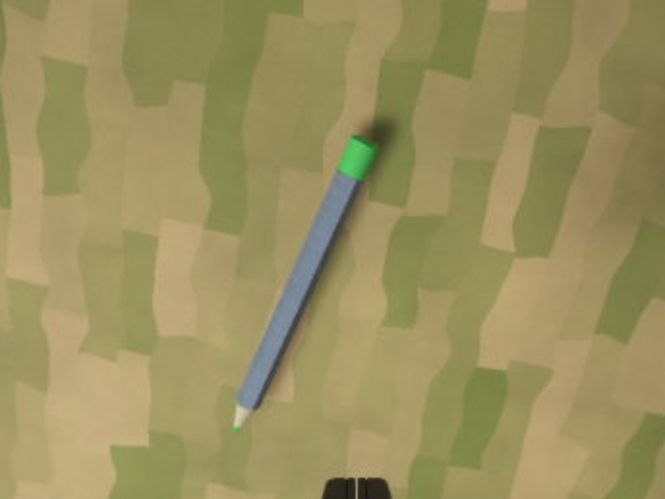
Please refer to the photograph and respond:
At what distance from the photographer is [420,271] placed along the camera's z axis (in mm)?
226

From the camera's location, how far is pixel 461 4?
201 mm

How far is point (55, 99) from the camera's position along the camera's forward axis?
0.722 ft

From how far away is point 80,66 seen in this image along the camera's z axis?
0.710 ft

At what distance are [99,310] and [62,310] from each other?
0.015 meters

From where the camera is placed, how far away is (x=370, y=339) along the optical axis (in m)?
0.236

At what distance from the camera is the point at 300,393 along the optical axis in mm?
245

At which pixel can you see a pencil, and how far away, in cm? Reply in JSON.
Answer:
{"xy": [306, 275], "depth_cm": 22.0}

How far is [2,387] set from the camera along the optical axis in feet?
0.834

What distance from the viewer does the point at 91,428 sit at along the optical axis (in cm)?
25.7

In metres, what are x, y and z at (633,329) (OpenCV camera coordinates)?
(0.117, 0.031, 0.226)

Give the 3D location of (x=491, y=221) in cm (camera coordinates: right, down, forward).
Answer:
(5.9, -1.0, 21.9)
